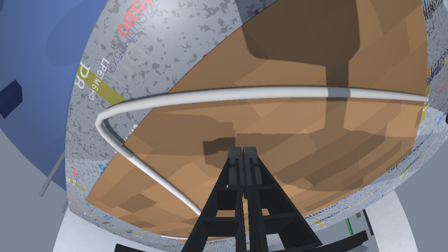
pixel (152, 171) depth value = 12.7 cm
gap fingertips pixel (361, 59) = 9.6 cm
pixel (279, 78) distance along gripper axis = 1.3 cm
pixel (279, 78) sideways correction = 1.9 cm right
